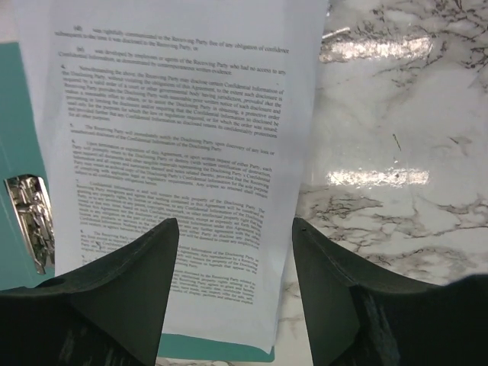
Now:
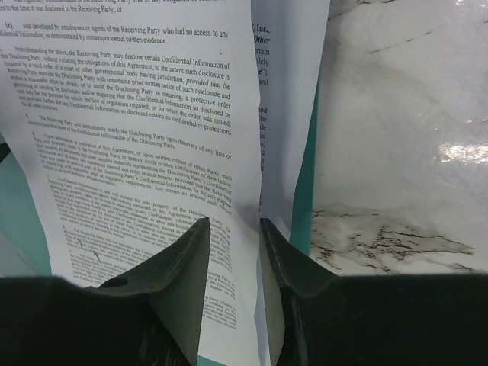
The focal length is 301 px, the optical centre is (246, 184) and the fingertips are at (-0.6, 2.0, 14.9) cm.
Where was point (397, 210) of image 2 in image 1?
[339, 184]
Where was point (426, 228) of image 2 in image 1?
[356, 193]
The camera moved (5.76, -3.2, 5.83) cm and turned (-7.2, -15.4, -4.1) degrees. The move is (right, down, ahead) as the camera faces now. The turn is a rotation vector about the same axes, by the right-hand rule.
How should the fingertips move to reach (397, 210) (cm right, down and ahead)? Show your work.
Same point in image 1: (339, 184)
Lens distortion: small
Corrected for the turn = (339, 184) rotated by (7.2, 15.4, 4.1) degrees = (441, 154)
Parallax in y = 154 − 210 = -56 px
Pixels from centre = 154 − 184 = -30 px
Depth = (focal length × move down − pixels from centre × move ahead) ÷ parallax = (301 × (-3.2) − (-30) × 5.83) ÷ (-56) = (-963.2 − (-174.9)) ÷ (-56) = -788.3 ÷ (-56) = 14.1 cm
Right of the camera = (x − centre x) × depth ÷ focal length = (397 − 246) × 14.1 ÷ 301 = 7.1 cm
Down from the camera = (y − centre y) × depth ÷ focal length = (210 − 184) × 14.1 ÷ 301 = 1.2 cm
Offset = (right, down, depth) − fingertips = (7.1, 1.2, 14.1) − (-0.6, 2.0, 14.9) = (7.7, -0.8, -0.8) cm
Between the fingers? no
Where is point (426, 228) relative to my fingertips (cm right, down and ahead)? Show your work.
Same point in image 1: (356, 193)
Lens distortion: small
Corrected for the turn = (356, 193) rotated by (7.2, 15.4, 4.1) degrees = (461, 166)
Parallax in y = 166 − 228 = -62 px
Pixels from centre = 166 − 184 = -18 px
Depth = (focal length × move down − pixels from centre × move ahead) ÷ parallax = (301 × (-3.2) − (-18) × 5.83) ÷ (-62) = (-963.2 − (-104.94)) ÷ (-62) = -858.26 ÷ (-62) = 13.8 cm
Right of the camera = (x − centre x) × depth ÷ focal length = (426 − 246) × 13.8 ÷ 301 = 8.3 cm
Down from the camera = (y − centre y) × depth ÷ focal length = (228 − 184) × 13.8 ÷ 301 = 2.0 cm
Offset = (right, down, depth) − fingertips = (8.3, 2.0, 13.8) − (-0.6, 2.0, 14.9) = (8.9, 0.0, -1.1) cm
Between the fingers? no
